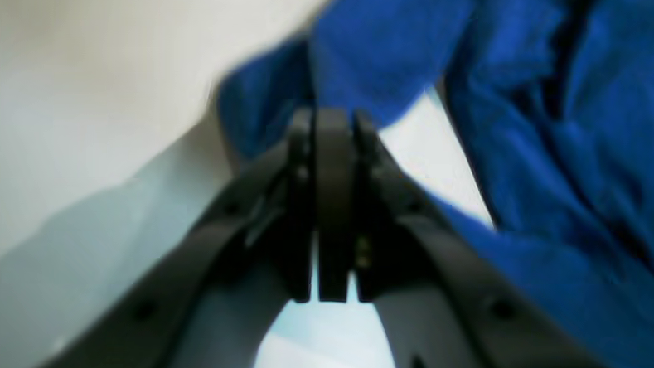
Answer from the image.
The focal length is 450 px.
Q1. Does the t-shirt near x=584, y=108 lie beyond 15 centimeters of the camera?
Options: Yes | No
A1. Yes

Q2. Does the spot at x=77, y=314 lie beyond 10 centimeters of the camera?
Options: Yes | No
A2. Yes

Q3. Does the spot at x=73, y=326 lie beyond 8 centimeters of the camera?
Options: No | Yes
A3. Yes

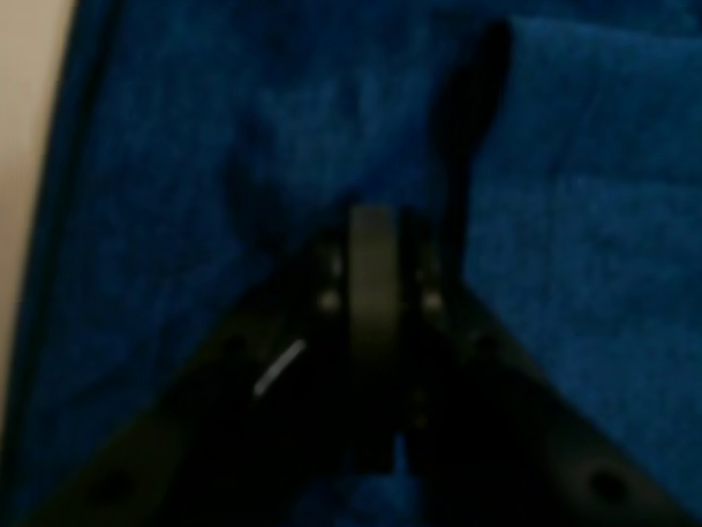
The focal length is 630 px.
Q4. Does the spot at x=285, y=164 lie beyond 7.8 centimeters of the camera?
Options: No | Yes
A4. Yes

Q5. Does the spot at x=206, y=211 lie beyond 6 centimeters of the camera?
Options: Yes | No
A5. Yes

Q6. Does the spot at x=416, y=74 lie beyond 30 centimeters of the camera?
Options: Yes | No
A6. No

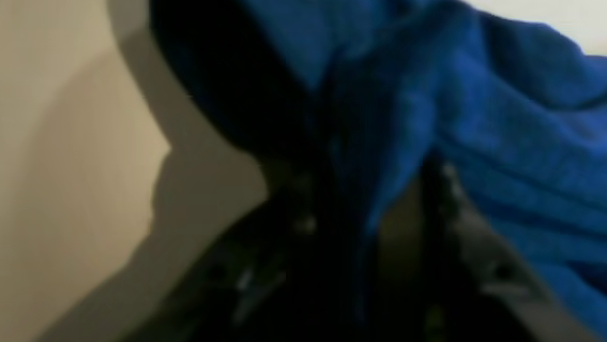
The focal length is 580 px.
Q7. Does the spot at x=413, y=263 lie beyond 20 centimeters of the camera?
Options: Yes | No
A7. No

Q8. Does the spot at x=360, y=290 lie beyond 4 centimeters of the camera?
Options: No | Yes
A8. Yes

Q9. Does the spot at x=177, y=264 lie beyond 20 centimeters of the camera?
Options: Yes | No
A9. No

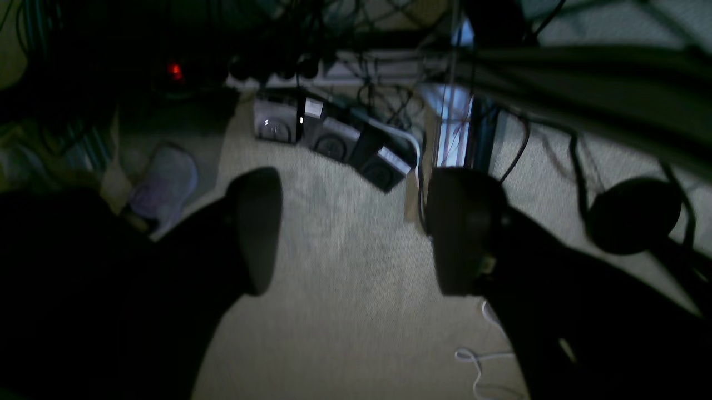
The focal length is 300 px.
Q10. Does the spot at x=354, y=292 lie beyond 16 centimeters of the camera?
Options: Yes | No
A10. Yes

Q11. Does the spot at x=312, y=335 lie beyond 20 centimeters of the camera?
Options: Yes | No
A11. Yes

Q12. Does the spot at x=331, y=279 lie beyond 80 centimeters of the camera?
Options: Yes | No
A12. No

